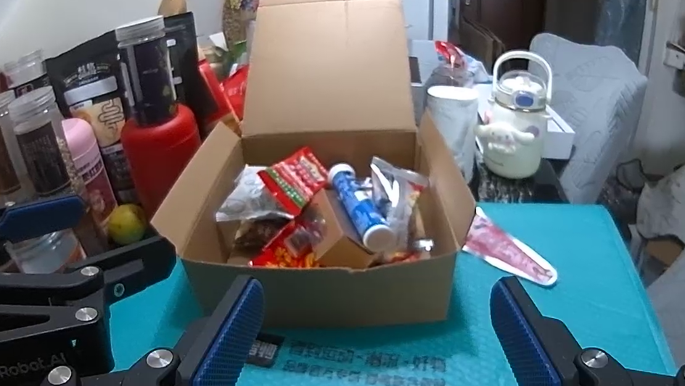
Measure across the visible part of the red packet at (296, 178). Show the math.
Real span ≈ 5.1 cm
Edges: (282, 160), (311, 198)
Span in pixels = sqrt((311 - 282)^2 + (198 - 160)^2) = 48 px
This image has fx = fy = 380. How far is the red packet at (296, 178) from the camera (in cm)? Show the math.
Depth = focal length * real span / span in pixels = 380 * 5.1 / 48 = 40.4 cm
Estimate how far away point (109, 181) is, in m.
0.429
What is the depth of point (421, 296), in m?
0.308
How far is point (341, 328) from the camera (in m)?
0.324
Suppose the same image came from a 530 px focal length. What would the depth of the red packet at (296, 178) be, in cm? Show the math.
Depth = focal length * real span / span in pixels = 530 * 5.1 / 48 = 56.3 cm
